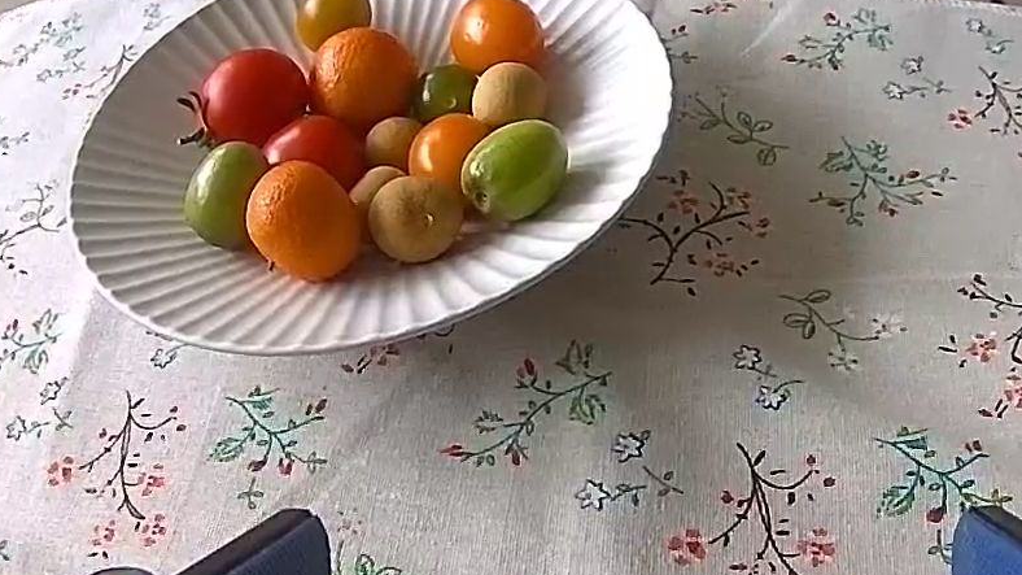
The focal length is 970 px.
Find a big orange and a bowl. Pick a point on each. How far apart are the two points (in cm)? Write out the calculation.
Big orange: pixel (298, 214), depth ≈ 26.0 cm
Bowl: pixel (191, 291), depth ≈ 26.0 cm
Offset across the image ≈ 4.1 cm
Depth offset = 26.0 - 26.0 = 0.0 cm
Distance = sqrt(offset across the image^2 + depth offset^2) = sqrt(4.1^2 + 0.0^2) = 4.1 cm
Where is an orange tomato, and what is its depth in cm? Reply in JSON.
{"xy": [493, 27], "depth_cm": 31.8}
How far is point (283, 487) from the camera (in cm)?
25.7
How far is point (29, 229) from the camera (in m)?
0.33
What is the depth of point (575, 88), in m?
0.32
